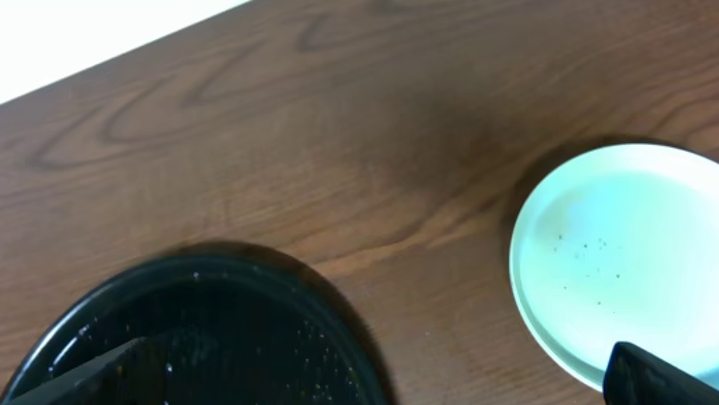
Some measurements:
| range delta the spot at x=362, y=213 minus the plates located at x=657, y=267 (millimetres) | 80 |
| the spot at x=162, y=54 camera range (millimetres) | 538 |
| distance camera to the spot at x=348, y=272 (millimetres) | 389 |
